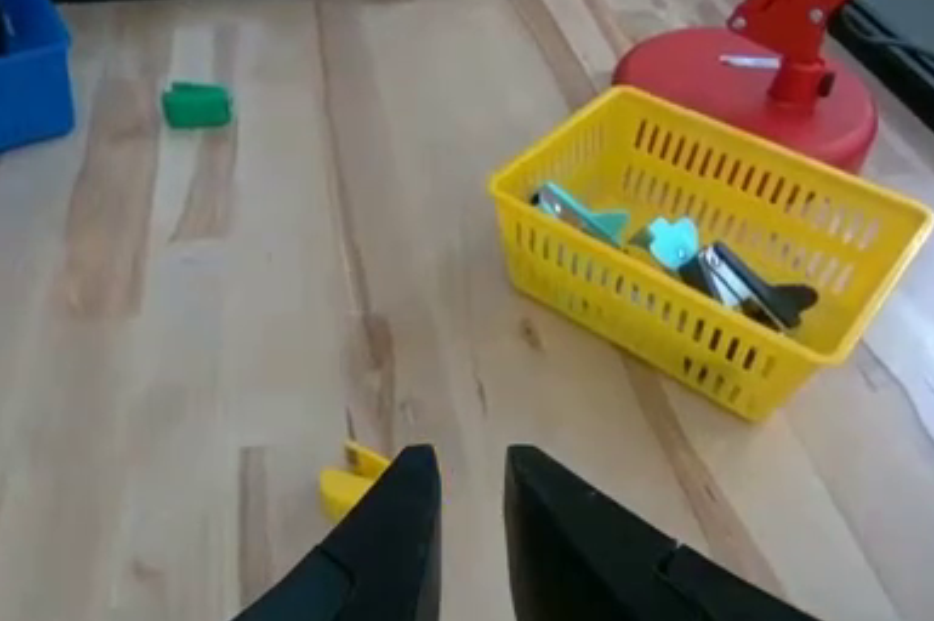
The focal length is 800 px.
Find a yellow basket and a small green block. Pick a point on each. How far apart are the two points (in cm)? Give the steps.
Yellow basket: pixel (830, 234), depth ≈ 34.6 cm
Small green block: pixel (200, 103), depth ≈ 44.6 cm
Gap in the image plane ≈ 31.7 cm
Depth gap = 44.6 - 34.6 = 10.0 cm
Total distance = √(gap in the image plane² + depth gap²) = √(31.7² + 10.0²) = 33.2 cm
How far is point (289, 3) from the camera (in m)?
0.562
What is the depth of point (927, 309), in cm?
36.2
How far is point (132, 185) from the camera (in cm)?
41.9
